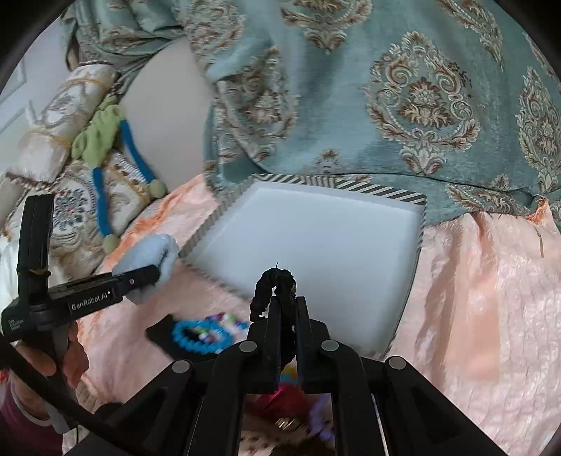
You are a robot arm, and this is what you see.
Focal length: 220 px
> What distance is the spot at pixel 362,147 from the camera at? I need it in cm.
31.4 cm.
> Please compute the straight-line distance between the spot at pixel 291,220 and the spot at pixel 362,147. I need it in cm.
17.3 cm.
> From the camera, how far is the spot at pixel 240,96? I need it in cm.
34.2 cm.
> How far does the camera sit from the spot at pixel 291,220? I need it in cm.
34.5 cm.
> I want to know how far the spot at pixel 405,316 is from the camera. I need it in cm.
19.9 cm.
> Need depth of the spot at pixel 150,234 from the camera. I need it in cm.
46.5 cm.
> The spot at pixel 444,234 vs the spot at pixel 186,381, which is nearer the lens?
The spot at pixel 186,381.
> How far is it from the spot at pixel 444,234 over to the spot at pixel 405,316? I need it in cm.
13.6 cm.
